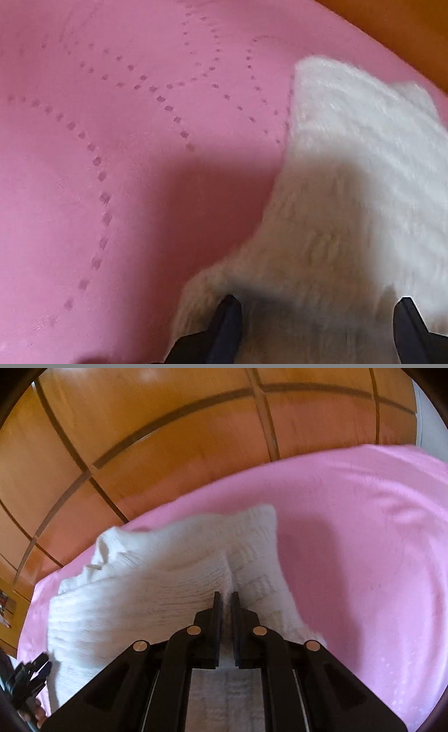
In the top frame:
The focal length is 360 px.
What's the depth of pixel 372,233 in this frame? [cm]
14.9 centimetres, roughly.
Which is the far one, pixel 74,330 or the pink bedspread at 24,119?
The more distant is the pink bedspread at 24,119.
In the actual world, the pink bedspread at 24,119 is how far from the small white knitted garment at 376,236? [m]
That's roughly 0.163 metres.
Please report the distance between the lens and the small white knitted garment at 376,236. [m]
I'd say 0.149 metres.
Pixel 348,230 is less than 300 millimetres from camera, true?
Yep.
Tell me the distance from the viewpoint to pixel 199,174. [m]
0.152 metres from the camera.
